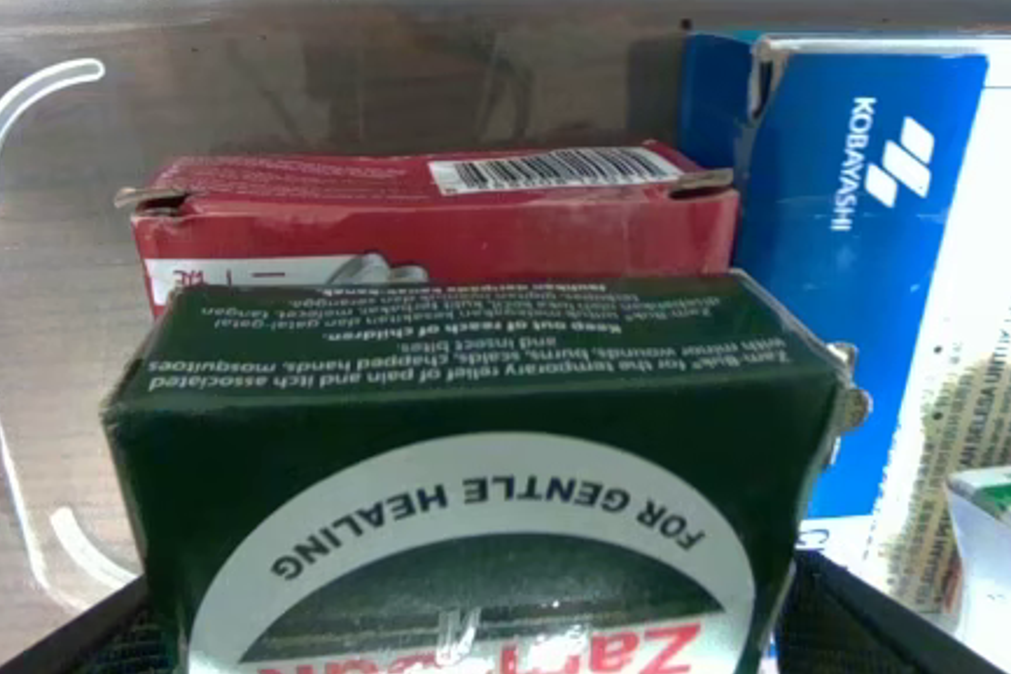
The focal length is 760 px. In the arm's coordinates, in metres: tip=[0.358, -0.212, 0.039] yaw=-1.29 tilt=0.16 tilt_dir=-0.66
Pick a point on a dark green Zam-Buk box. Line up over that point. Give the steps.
Dark green Zam-Buk box: at (468, 479)
Where the gripper would land: (470, 594)
Error right in the image ≈ -0.003 m
Error up in the image ≈ 0.030 m
Image right, in the arm's axes = (cos(yaw), sin(yaw)) = (cos(-1.29), sin(-1.29)) = (0.277, -0.961)
Image up, in the arm's axes = (-sin(yaw), cos(yaw)) = (0.961, 0.277)
Move = error right * image right + error up * image up = -0.003 * (0.277, -0.961) + 0.030 * (0.961, 0.277) = (0.028, 0.011) m
New position = tip + move = (0.358, -0.212) + (0.028, 0.011) = (0.386, -0.201) m
Distance to move = sqrt(0.028^2 + 0.011^2) = 0.030 m
Lined up to begin with (within 0.02 m)? 0.030 >= 0.02, so no
